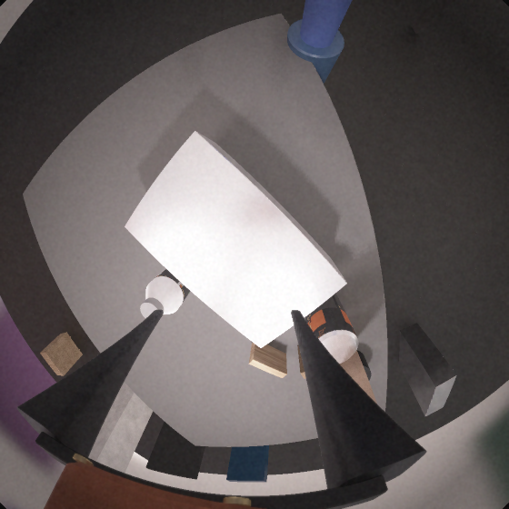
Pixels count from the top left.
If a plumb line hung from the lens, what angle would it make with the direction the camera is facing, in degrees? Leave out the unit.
20

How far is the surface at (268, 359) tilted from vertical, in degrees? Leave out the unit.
0

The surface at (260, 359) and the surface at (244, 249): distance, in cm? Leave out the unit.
22.6

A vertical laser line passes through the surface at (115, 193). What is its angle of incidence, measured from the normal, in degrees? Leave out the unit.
0

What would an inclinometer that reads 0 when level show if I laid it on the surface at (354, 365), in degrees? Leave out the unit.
90

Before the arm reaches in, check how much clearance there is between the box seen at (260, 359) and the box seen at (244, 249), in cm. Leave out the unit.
6.4

